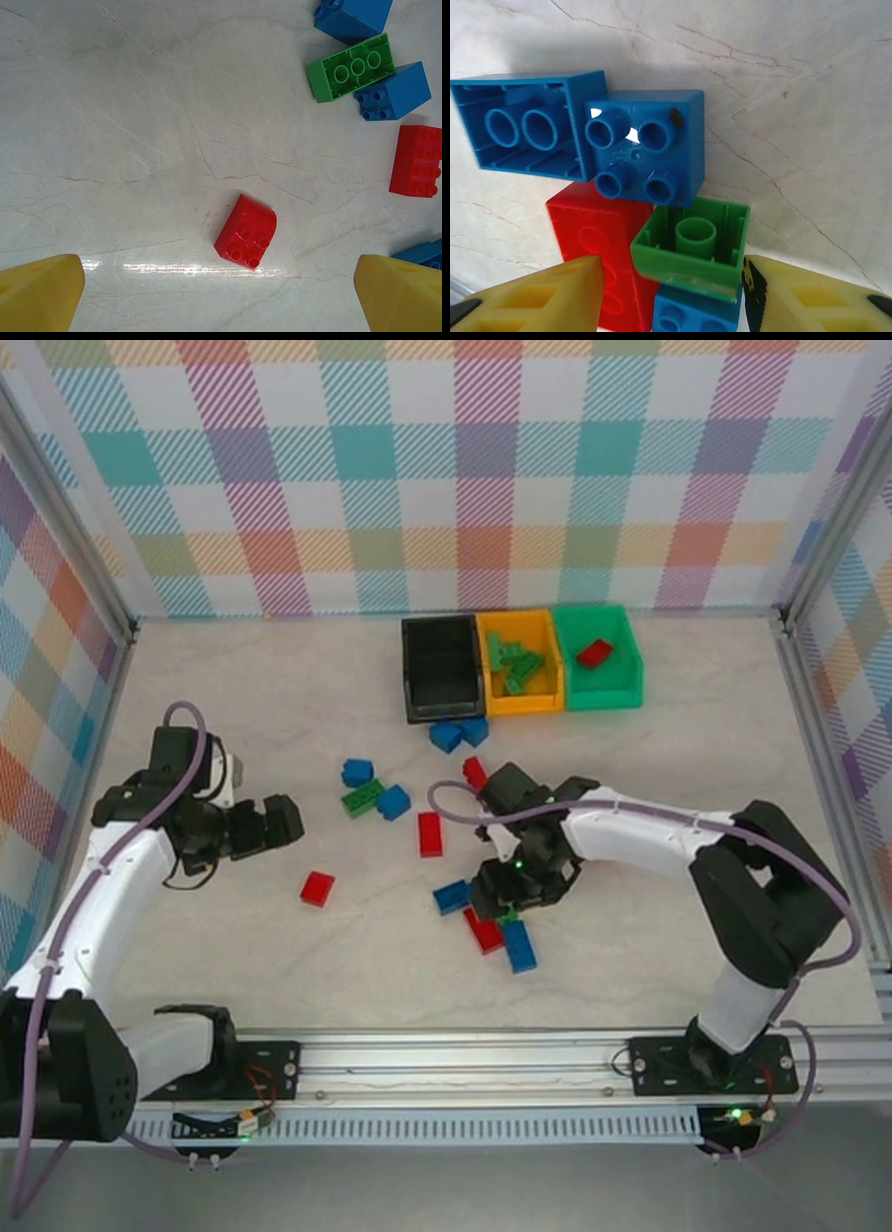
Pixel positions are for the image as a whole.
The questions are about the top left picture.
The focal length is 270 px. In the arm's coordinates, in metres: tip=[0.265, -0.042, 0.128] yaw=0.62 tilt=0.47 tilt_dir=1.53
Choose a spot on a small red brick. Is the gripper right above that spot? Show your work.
Small red brick: at (245, 231)
Going straight down, the gripper lands at: (172, 202)
Gap right in the image ≈ 0.050 m
Gap up in the image ≈ -0.021 m
Image right, in the arm's axes = (cos(yaw), sin(yaw)) = (cos(0.62), sin(0.62)) = (0.814, 0.581)
Image up, in the arm's axes = (-sin(yaw), cos(yaw)) = (-0.581, 0.814)
Move = gap right × image right + gap up × image up = 0.050 × (0.814, 0.581) + (-0.021) × (-0.581, 0.814) = (0.053, 0.012) m
New position = tip + move = (0.265, -0.042) + (0.053, 0.012) = (0.318, -0.030) m
Length of the move = √(0.053² + 0.012²) = 0.054 m
Lined up (within 0.02 m)? 0.054 ≥ 0.02, so no
